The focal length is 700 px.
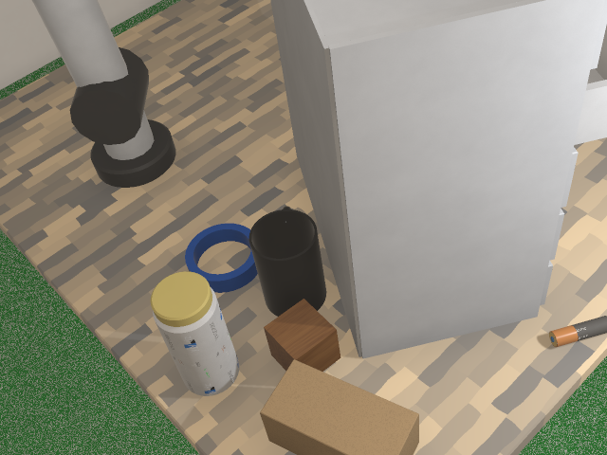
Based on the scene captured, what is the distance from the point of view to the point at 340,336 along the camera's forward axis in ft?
2.706

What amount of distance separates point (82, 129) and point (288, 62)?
0.336 m

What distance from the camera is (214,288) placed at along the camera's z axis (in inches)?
34.86

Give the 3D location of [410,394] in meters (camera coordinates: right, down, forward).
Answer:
(0.115, 0.181, 0.765)

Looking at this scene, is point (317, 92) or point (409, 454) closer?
point (317, 92)

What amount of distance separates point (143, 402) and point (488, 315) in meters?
1.173

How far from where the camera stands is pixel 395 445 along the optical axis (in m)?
0.661

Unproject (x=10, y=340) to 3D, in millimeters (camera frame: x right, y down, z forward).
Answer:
(-805, 312, 1916)

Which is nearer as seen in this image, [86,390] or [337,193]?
[337,193]

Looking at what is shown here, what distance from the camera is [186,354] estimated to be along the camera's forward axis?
2.369 feet

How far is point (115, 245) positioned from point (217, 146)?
22.9 cm

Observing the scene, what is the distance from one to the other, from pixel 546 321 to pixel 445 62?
399mm

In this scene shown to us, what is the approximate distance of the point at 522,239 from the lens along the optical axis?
0.704 meters

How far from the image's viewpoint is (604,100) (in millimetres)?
607

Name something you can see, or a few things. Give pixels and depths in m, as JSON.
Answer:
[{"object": "box", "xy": [336, 417], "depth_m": 0.687}, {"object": "battery", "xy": [580, 331], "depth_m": 0.774}, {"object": "jar", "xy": [195, 333], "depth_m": 0.699}, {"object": "cube", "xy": [303, 337], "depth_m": 0.761}]

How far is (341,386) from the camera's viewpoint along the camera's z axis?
710 millimetres

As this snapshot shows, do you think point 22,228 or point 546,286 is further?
point 22,228

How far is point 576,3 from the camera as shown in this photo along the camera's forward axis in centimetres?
51.7
